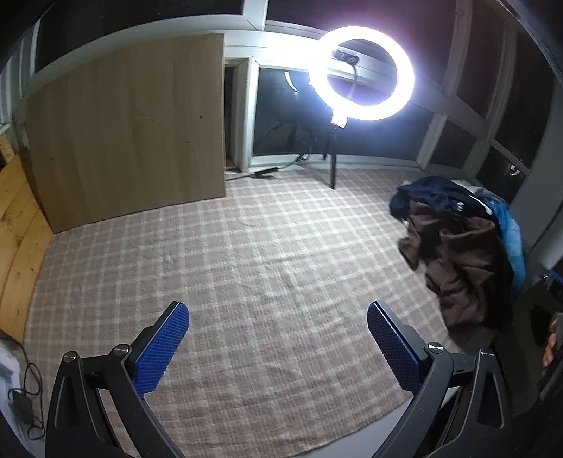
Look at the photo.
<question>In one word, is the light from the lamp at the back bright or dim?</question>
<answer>Bright</answer>
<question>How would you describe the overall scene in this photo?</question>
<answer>A table covered with a checked cloth stands in front of dark windows, with nothing in the middle of it. A lit lamp and a flat panel are at the back, and a pile of fabric lies on the right. Two gripper fingers reach in from the bottom of the view.</answer>
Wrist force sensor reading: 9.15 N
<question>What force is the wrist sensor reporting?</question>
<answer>The wrist sensor is reporting a force of 9.15 N.</answer>
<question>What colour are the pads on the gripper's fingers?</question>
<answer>Blue</answer>
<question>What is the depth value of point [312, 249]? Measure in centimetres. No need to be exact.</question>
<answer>approximately 47 centimetres</answer>
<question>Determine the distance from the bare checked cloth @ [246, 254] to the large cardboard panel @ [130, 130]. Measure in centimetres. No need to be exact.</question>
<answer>approximately 40 centimetres</answer>
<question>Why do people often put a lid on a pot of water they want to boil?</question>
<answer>A lid traps heat and steam, so the water boils sooner.</answer>
